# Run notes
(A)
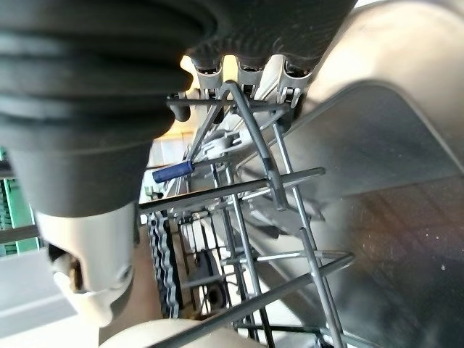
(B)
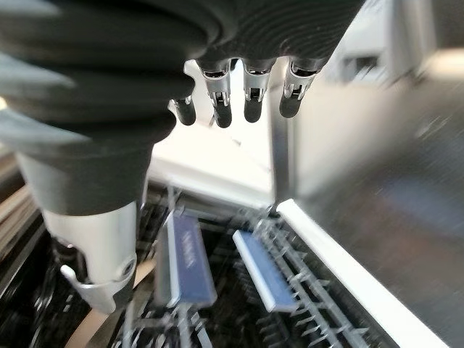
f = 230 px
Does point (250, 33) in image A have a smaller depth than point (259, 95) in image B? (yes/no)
Yes.

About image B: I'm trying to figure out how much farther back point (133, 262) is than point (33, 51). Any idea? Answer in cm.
5.2

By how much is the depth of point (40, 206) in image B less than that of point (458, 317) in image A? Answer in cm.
7.1

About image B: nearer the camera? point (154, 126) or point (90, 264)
point (154, 126)

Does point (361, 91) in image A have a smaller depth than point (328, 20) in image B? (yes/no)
No.

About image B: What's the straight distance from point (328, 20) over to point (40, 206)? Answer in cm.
10.4

